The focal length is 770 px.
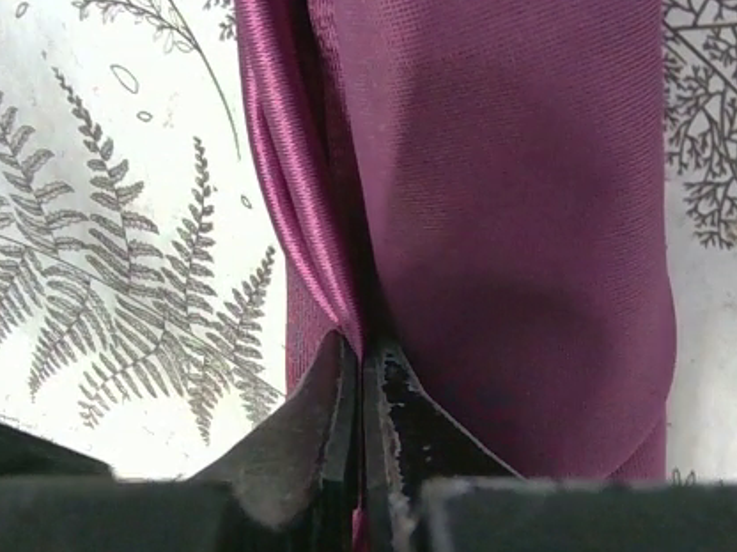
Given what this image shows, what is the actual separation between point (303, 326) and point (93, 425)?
0.094 meters

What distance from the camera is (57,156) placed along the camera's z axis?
186 millimetres

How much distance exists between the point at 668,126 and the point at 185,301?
0.373 ft

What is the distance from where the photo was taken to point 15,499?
3.4cm

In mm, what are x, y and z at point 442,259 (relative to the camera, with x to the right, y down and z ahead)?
(11, -3, 118)

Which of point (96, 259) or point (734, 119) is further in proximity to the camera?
point (96, 259)

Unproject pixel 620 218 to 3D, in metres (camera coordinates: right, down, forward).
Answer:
(0.038, -0.009, 0.114)

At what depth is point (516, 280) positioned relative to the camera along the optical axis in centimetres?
11.8

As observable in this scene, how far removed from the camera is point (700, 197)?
0.118 meters

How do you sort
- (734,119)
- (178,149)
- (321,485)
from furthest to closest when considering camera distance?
1. (178,149)
2. (734,119)
3. (321,485)

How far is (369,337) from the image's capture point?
0.133 meters

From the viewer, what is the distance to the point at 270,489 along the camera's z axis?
0.077m

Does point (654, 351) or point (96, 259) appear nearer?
point (654, 351)

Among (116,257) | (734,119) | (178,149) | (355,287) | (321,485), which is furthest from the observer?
(116,257)

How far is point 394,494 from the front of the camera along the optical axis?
0.241 feet

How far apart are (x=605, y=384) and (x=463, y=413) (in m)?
0.023

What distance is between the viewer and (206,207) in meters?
0.168

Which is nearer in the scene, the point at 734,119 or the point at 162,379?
the point at 734,119

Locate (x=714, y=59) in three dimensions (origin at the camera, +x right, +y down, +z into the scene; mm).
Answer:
(50, -32, 110)

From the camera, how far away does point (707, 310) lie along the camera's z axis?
0.403 ft

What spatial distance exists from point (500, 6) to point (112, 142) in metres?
0.106

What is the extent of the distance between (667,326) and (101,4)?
0.430 ft

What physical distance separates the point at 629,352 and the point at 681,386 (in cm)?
1.5
